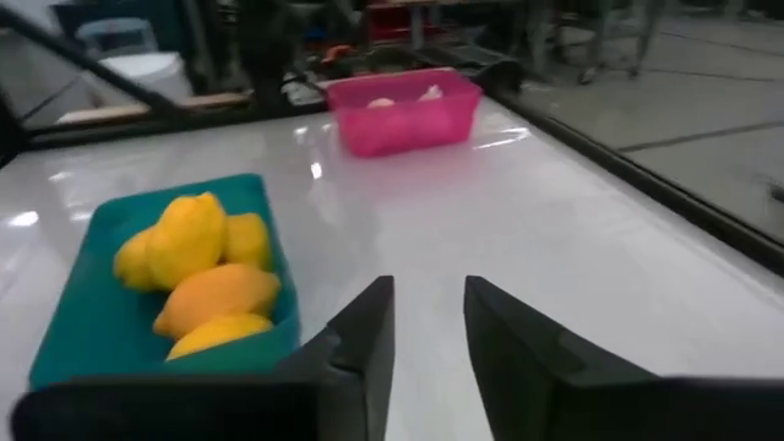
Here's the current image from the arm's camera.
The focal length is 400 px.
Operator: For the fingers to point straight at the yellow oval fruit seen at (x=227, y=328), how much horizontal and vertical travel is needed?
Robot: left 106 mm; down 80 mm
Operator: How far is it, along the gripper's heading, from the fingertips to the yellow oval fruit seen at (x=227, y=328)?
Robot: 94 mm
